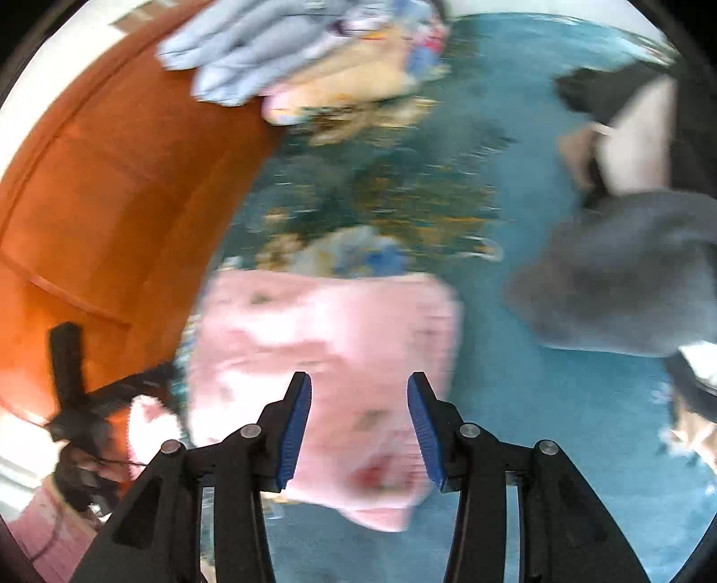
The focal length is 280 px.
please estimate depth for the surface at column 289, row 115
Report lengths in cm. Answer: Its depth is about 49.8 centimetres.
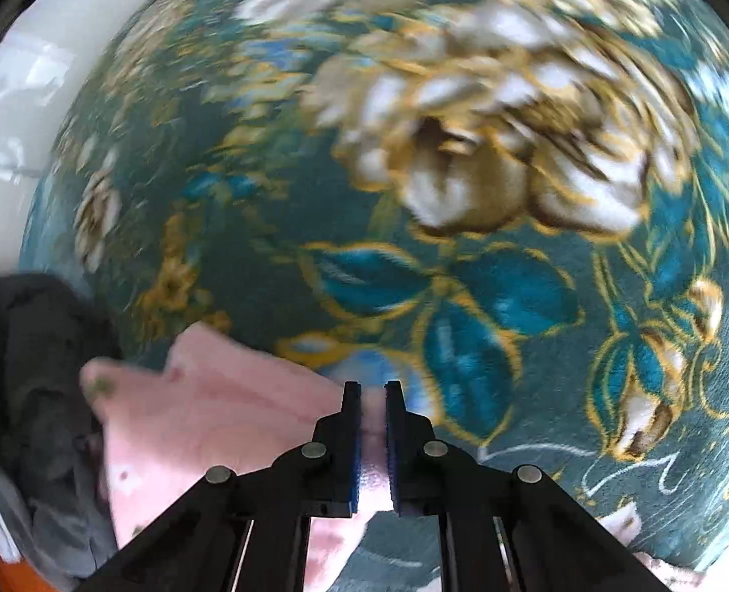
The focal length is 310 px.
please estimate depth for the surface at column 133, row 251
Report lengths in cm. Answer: Its depth is about 20.6 centimetres.
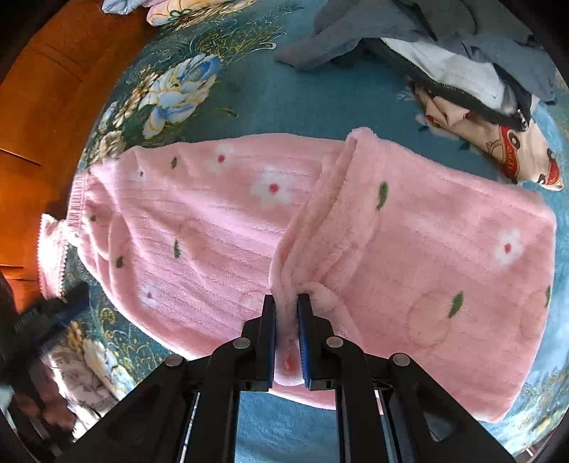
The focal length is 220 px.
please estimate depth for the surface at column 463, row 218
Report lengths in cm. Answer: Its depth is about 13.0 centimetres.
